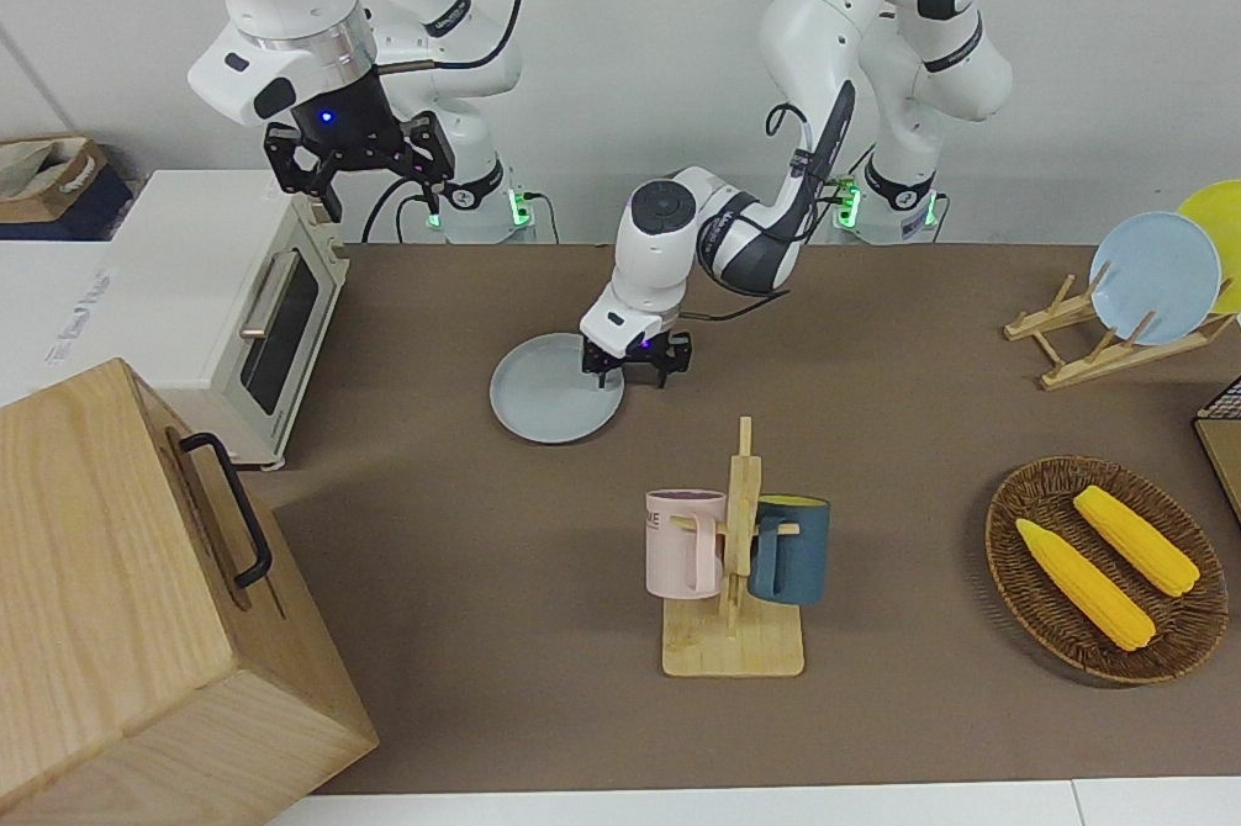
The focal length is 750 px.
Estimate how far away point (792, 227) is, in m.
0.842
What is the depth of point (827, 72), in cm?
81.0
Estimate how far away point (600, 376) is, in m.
1.050
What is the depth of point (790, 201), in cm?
83.9
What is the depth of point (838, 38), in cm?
80.5
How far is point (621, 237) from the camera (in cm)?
81.8
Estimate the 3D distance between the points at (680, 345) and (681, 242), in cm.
23.6
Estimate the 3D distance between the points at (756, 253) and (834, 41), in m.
0.237
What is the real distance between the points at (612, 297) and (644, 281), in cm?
7.3
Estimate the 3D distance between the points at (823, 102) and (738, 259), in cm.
19.0
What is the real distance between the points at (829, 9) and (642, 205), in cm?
28.6
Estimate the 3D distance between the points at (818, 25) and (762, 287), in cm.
28.3
